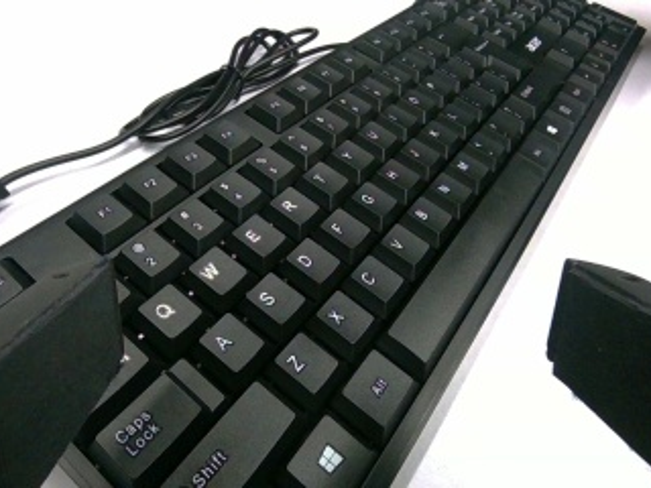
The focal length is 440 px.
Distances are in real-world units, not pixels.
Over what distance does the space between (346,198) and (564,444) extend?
0.107 m

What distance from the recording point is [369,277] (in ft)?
0.473

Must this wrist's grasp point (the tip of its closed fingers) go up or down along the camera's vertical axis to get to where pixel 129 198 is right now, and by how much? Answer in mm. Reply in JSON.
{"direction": "up", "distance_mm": 23}

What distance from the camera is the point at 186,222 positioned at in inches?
5.56

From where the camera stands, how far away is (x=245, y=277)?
134 millimetres

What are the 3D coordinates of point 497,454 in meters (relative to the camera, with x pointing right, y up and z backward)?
(0.051, -0.062, -0.134)

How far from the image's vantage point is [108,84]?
8.35 inches

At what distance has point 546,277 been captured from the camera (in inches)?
7.20

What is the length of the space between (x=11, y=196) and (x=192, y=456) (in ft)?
0.416

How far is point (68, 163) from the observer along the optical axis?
0.175 m

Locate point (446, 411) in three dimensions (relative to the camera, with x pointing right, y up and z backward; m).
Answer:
(0.037, -0.052, -0.139)

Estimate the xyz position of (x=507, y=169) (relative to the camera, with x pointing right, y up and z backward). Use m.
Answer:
(0.078, 0.032, -0.195)

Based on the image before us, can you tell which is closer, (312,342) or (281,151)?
(312,342)

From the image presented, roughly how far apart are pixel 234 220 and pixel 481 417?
10.1 cm

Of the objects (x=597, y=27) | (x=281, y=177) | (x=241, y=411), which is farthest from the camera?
(x=597, y=27)

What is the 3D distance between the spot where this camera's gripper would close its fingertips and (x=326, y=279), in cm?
2.7

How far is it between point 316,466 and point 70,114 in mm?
184

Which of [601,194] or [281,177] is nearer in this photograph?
[281,177]

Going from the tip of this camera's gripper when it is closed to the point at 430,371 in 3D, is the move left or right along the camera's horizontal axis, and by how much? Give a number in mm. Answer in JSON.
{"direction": "right", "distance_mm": 29}

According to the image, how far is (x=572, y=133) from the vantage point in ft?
0.748

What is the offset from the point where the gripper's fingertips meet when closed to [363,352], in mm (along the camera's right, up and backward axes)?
(9, -25, -19)

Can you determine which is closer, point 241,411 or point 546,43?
point 241,411

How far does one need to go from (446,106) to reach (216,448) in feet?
0.589

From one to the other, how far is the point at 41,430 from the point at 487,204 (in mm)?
163

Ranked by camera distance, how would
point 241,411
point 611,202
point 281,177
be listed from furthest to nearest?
point 611,202 > point 281,177 > point 241,411

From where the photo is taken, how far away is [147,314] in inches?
4.74

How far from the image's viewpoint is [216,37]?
10.15 inches
